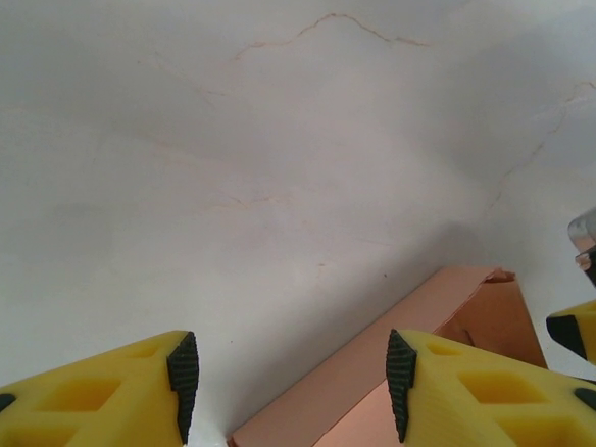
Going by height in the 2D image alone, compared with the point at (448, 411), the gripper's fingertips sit higher.
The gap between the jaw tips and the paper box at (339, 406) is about 0.080 m.
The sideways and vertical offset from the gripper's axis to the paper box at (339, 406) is 0.019 m right and 0.068 m down.
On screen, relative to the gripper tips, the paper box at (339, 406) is lower.
